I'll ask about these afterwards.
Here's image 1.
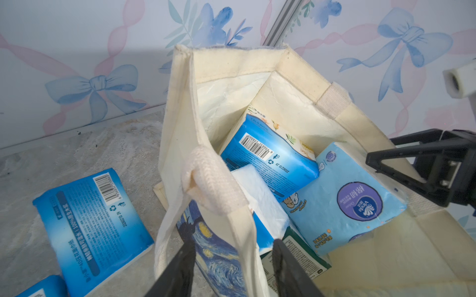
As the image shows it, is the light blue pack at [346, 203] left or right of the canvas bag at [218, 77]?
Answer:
right
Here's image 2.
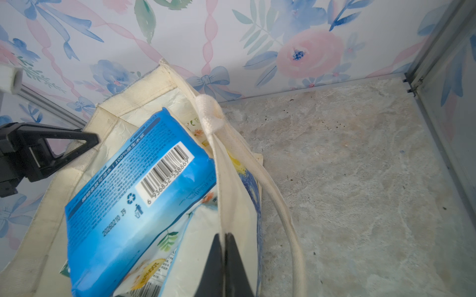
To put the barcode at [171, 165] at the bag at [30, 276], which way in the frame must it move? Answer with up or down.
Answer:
down
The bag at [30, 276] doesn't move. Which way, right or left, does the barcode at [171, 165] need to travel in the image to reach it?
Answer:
left
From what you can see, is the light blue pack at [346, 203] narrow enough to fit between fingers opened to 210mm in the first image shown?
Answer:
yes
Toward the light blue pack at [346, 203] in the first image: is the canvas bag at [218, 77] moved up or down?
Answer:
down
